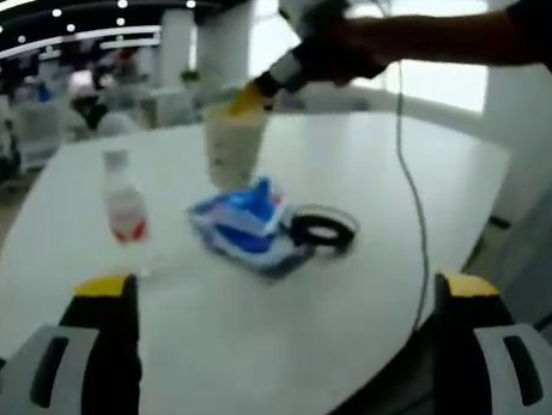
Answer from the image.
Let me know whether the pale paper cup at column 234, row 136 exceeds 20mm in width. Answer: yep
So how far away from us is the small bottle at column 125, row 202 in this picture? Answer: about 249mm
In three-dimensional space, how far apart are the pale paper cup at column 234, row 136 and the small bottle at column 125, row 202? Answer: about 150mm
